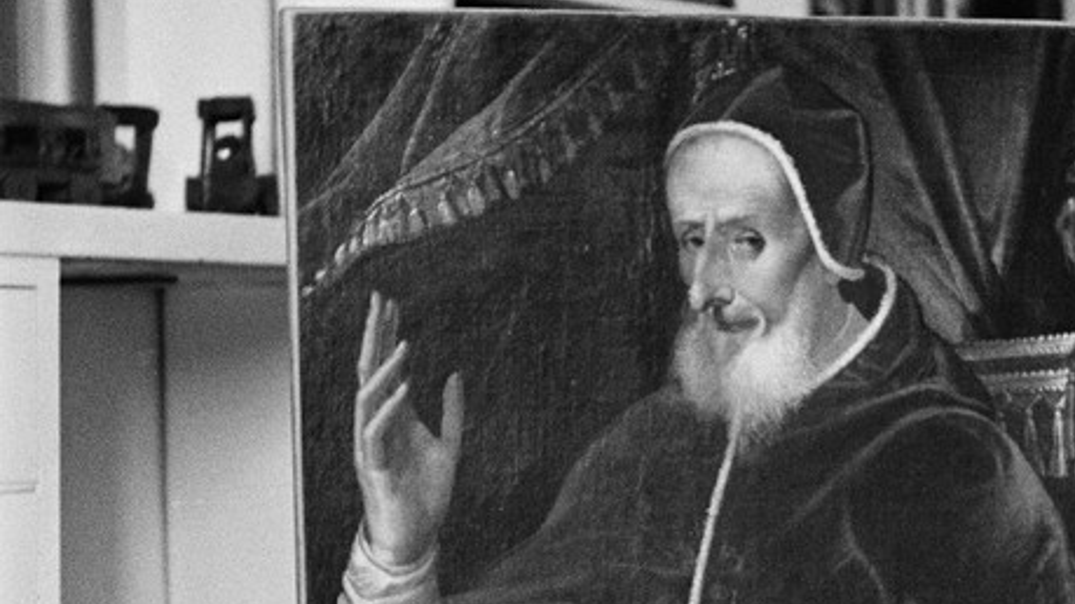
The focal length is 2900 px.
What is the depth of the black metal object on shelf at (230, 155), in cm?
305.7
